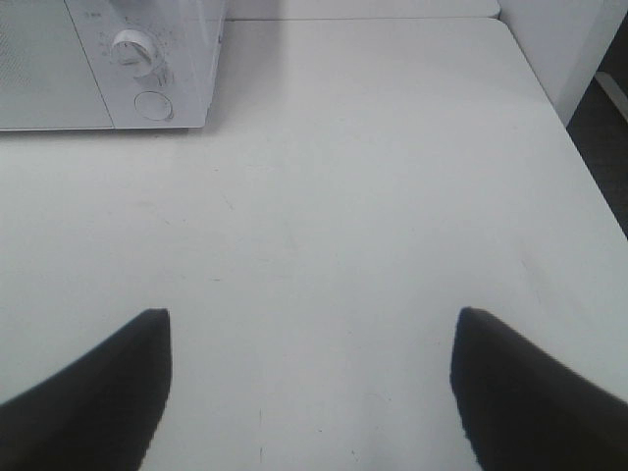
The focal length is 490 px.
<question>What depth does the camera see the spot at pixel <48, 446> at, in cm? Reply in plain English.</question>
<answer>The z-distance from the camera to the spot at pixel <48, 446> is 6.5cm.</answer>
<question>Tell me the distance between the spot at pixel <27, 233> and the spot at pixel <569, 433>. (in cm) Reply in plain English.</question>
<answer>distance from the spot at pixel <27, 233> to the spot at pixel <569, 433> is roughly 47.4cm</answer>
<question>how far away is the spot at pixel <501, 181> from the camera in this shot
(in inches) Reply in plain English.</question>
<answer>The spot at pixel <501, 181> is at a depth of 19.3in.</answer>
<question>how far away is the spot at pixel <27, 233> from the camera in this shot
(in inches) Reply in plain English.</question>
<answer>The spot at pixel <27, 233> has a depth from the camera of 17.5in.</answer>
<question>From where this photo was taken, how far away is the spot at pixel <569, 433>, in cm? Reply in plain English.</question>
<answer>The depth of the spot at pixel <569, 433> is 7.4cm.</answer>
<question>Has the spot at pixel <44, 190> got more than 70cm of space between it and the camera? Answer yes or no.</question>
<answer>no</answer>
